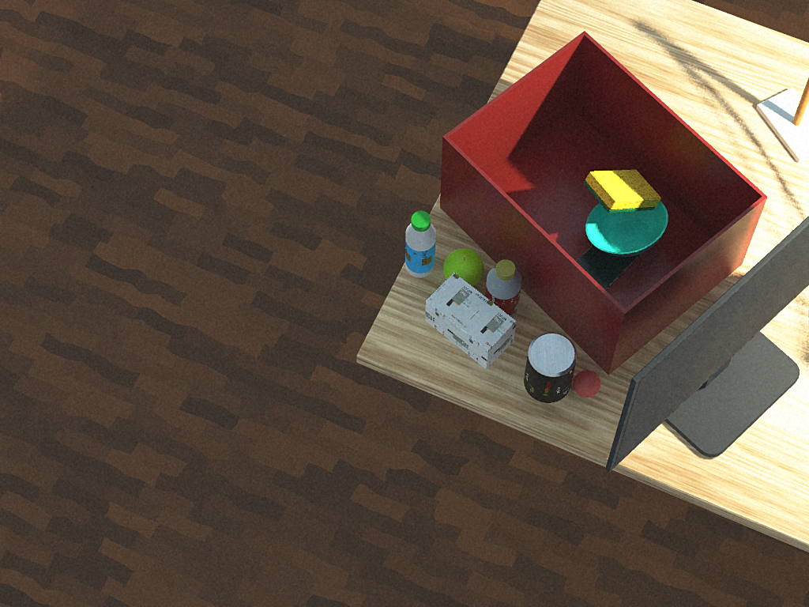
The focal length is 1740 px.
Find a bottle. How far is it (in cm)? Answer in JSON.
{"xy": [504, 287], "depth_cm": 267.9}
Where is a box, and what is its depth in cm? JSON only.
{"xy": [470, 320], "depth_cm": 269.0}
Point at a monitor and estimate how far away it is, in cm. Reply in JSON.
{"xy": [720, 361], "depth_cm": 259.5}
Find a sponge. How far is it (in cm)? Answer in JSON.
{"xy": [622, 190], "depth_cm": 274.1}
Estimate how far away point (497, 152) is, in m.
2.847
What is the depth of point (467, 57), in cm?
404.5
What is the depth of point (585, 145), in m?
2.911
